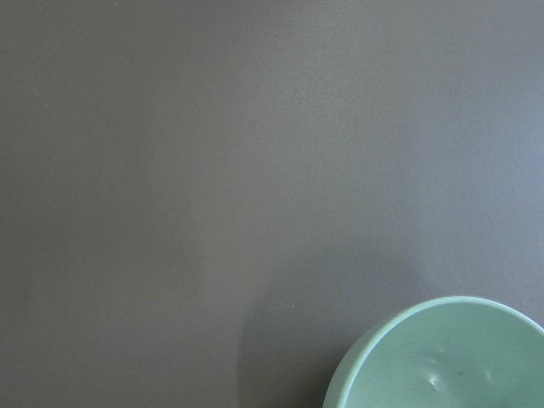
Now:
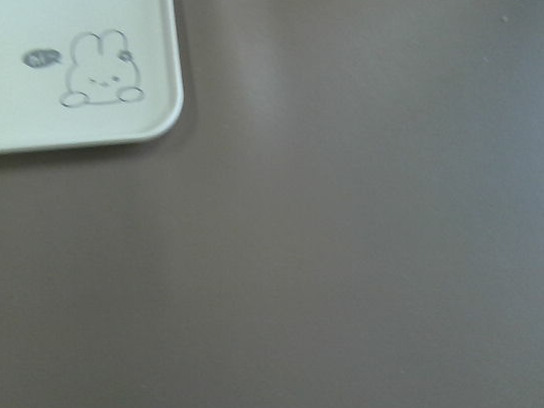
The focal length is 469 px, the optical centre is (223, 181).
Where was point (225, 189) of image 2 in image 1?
out of view
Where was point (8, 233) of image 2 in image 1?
out of view
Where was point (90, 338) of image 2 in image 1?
out of view
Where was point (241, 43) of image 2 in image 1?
out of view
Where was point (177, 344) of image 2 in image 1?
out of view
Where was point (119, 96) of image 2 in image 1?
out of view
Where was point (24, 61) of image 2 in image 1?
out of view
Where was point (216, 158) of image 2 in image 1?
out of view
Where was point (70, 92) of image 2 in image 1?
out of view
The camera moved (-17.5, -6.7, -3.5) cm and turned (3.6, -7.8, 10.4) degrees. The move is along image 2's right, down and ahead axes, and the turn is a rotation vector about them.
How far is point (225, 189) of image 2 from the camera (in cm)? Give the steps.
Same point in image 1: out of view, so can't triangulate
Estimated depth: about 31.7 cm
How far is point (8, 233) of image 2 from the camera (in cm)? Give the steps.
Same point in image 1: out of view, so can't triangulate
Estimated depth: about 30.4 cm
